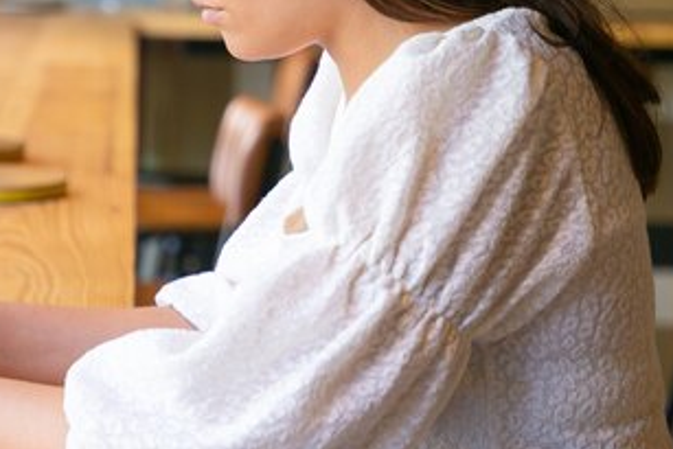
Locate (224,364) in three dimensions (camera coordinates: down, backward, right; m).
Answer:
(0.08, -1.11, -0.06)

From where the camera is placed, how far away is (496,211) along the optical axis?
3.73 feet

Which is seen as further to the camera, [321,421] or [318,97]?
[318,97]

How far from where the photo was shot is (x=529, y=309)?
118 cm

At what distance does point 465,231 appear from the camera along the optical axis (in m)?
1.12

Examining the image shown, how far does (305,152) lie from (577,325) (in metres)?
0.33

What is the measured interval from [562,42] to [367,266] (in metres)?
0.23

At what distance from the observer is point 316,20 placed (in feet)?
4.23

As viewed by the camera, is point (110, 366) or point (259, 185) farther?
point (259, 185)

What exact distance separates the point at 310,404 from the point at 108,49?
3.05 metres

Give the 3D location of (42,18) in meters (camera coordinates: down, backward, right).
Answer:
(-0.52, -4.78, -0.74)

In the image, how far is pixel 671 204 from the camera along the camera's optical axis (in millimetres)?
5473

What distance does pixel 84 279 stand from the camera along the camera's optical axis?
177cm

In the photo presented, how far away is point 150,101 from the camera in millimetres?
5346

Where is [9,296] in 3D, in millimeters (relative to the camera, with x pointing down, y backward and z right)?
(64, -1662, -286)

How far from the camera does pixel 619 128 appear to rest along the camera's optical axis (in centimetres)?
127

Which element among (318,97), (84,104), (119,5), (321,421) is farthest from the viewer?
(119,5)

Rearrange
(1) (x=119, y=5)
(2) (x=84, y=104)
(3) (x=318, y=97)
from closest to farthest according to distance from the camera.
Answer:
(3) (x=318, y=97) → (2) (x=84, y=104) → (1) (x=119, y=5)

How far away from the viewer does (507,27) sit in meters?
1.20

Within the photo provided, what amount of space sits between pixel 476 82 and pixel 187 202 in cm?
272

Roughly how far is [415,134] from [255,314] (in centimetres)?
14

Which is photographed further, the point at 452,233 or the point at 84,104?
the point at 84,104

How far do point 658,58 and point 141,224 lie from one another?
2195 millimetres
